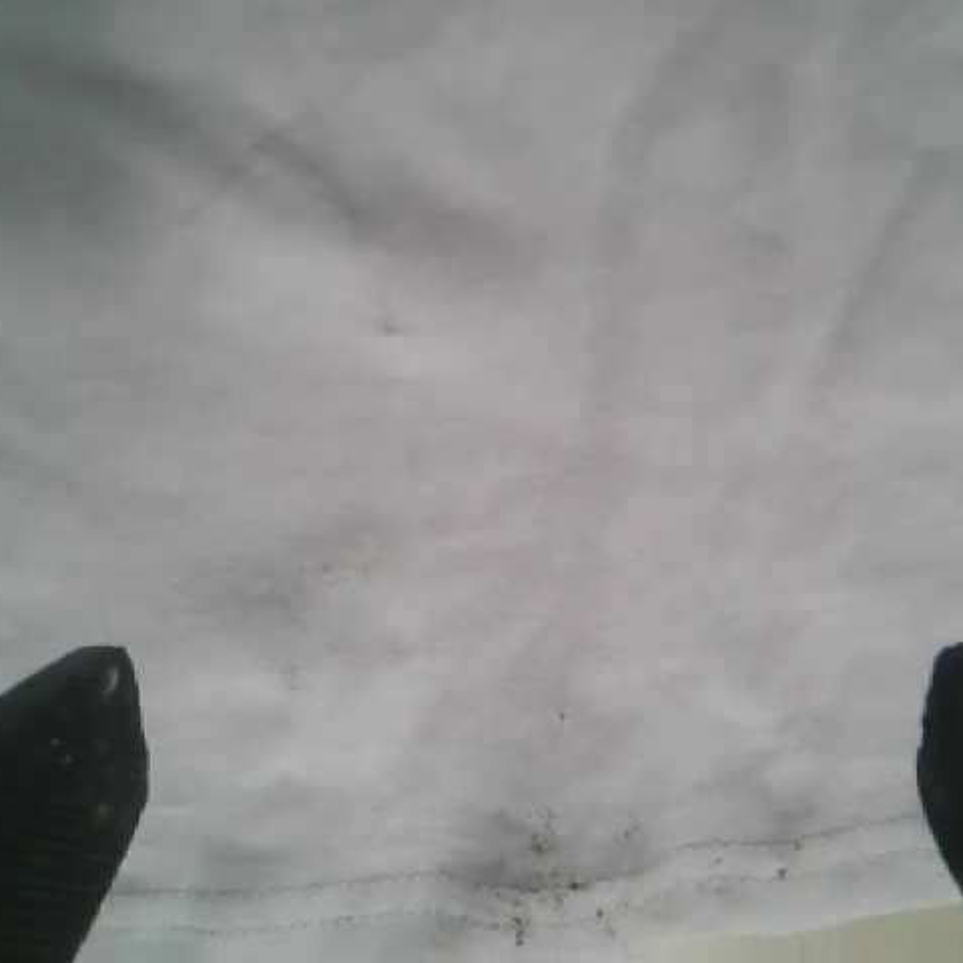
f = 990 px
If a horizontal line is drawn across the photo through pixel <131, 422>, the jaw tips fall below it.
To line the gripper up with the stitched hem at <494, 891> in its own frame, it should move 1 centimeter to the left and 6 centimeters down.
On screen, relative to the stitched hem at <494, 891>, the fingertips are higher.
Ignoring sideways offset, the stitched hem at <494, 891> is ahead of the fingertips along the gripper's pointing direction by 4 centimeters.
